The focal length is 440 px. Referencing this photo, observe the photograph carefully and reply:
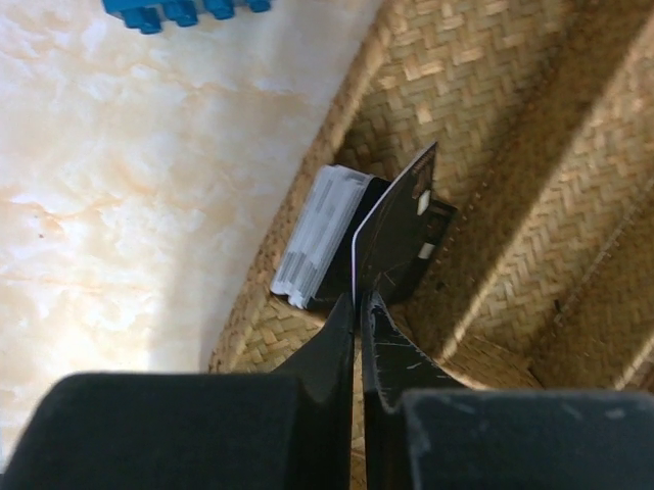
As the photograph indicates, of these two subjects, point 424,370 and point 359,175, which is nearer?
point 424,370

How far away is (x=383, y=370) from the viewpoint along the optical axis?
0.083 m

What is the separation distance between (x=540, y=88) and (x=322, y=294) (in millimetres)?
145

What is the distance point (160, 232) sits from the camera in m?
0.229

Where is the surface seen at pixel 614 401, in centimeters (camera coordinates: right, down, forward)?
(2.2, 1.2, 3.1)

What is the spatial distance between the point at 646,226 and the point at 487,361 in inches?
4.28

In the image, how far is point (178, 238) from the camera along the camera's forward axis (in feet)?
0.756

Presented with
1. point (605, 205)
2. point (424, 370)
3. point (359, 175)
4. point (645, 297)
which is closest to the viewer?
point (424, 370)

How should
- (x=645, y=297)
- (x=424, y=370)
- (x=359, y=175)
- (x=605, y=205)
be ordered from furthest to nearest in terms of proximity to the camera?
(x=605, y=205) > (x=645, y=297) > (x=359, y=175) > (x=424, y=370)

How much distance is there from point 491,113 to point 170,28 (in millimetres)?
155

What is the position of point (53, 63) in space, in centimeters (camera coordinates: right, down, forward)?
(-12.1, -8.1, 20.4)

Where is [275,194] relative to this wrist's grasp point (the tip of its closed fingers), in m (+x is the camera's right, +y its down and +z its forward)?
(-0.037, -0.045, 0.076)

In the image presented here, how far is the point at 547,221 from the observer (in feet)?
0.759

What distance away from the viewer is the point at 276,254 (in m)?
0.180

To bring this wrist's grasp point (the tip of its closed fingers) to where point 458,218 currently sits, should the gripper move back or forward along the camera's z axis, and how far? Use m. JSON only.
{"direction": "forward", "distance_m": 0.077}

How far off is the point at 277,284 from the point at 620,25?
168mm

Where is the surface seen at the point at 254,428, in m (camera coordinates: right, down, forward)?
(-0.005, 0.013, 0.032)

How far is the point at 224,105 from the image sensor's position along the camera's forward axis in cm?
21.1

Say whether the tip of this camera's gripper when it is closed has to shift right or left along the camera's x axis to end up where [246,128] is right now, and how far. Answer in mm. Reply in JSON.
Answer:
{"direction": "left", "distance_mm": 50}

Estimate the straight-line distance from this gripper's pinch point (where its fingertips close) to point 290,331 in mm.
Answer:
105

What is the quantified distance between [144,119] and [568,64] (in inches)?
7.71

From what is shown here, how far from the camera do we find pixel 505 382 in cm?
22.2

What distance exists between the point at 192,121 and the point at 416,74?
0.109 metres

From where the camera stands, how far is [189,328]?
0.246 m

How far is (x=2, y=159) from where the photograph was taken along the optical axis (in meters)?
0.217

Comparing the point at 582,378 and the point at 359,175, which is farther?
the point at 582,378

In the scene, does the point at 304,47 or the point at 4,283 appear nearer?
the point at 304,47
